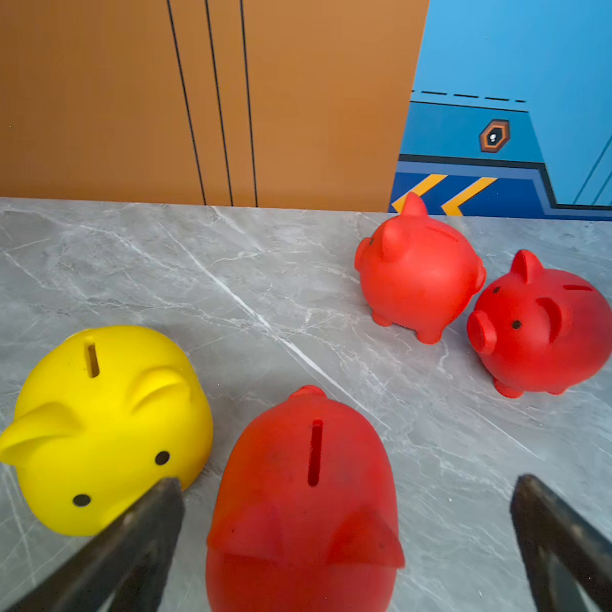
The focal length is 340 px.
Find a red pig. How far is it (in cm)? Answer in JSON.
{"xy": [304, 546], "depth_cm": 14.2}
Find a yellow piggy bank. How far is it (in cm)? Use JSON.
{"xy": [110, 428], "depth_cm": 16.8}
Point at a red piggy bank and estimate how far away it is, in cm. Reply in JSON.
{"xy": [542, 322], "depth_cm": 26.6}
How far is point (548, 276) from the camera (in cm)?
28.9
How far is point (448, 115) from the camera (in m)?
0.463
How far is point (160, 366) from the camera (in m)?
0.192
